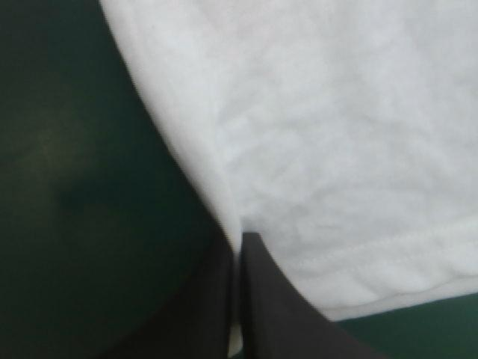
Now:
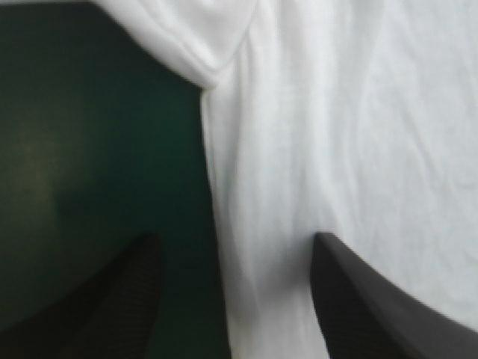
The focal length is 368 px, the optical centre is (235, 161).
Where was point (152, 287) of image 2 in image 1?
on the gripper
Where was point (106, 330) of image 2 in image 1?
on the gripper
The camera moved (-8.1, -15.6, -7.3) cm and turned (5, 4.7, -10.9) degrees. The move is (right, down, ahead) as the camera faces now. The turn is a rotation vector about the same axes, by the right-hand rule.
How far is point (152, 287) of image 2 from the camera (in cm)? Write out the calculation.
Match in image 1: it moves with the camera, so can't triangulate
Depth by eye ≈ 10.8 cm
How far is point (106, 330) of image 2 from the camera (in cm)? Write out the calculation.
Match in image 1: it moves with the camera, so can't triangulate
Depth by eye ≈ 7.3 cm
